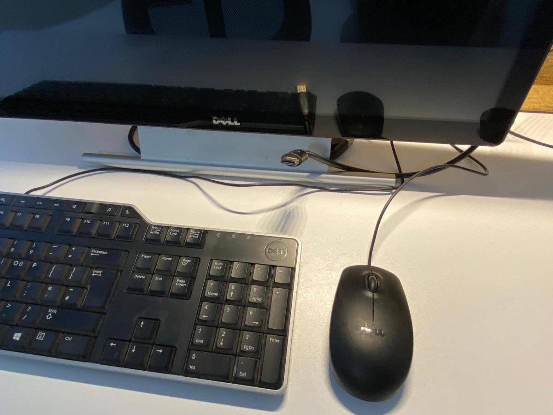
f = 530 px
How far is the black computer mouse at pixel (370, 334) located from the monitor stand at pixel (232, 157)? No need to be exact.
The distance is about 10 inches.
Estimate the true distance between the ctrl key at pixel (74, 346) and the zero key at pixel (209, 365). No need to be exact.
The distance is about 4 inches.
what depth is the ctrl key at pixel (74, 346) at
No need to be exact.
Maybe 17 inches.
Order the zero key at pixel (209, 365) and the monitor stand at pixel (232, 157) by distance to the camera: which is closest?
The zero key sits closer.
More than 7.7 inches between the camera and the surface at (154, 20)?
yes
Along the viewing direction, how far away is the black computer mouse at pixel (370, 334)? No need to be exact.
Approximately 16 inches.
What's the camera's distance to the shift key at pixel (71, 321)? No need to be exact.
17 inches.
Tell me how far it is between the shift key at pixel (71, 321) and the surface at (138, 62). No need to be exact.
They're about 10 inches apart.
